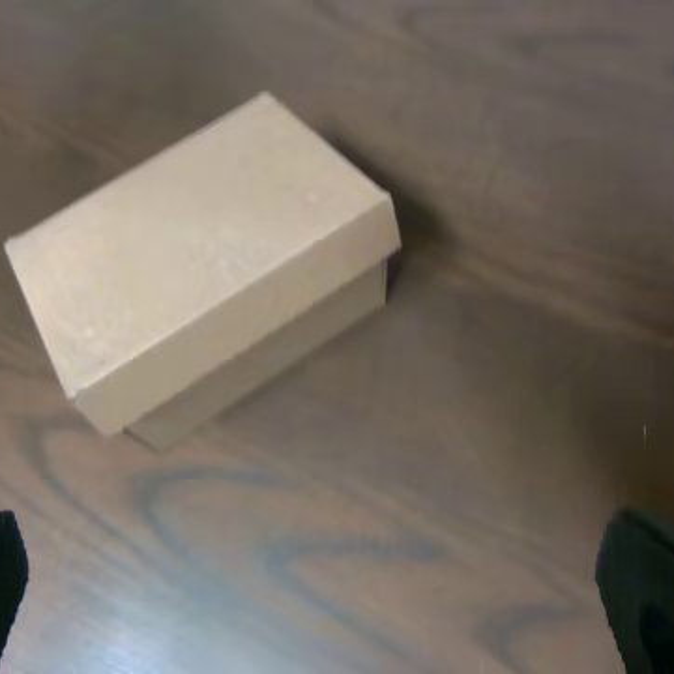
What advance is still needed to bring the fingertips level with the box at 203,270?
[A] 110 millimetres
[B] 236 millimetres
B
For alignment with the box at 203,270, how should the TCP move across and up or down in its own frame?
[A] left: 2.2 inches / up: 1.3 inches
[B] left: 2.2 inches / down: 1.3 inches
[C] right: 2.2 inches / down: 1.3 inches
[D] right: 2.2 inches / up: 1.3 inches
B
